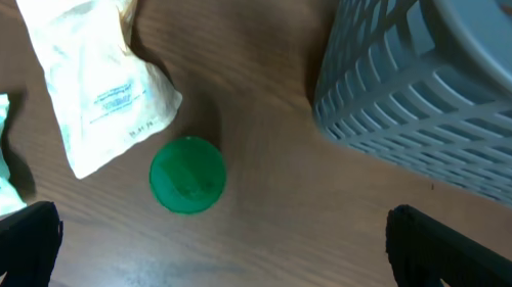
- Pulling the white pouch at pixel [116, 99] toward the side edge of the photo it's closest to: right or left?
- Left.
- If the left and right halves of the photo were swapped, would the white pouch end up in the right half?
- Yes.
